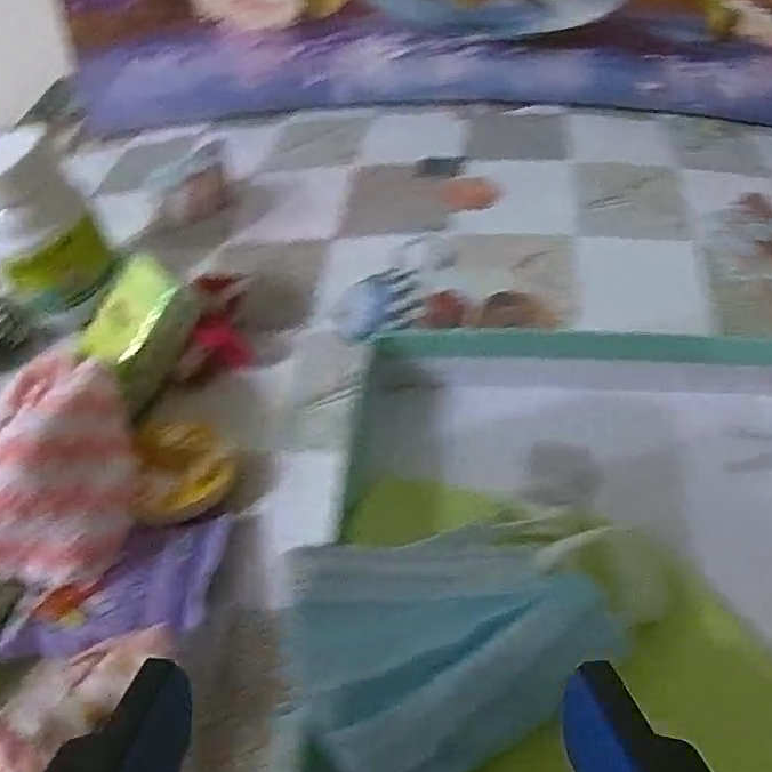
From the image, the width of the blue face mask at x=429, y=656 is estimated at 0.07m.
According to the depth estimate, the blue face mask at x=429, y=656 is 0.18m from the camera.
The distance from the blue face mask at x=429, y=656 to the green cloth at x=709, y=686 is 0.09m.
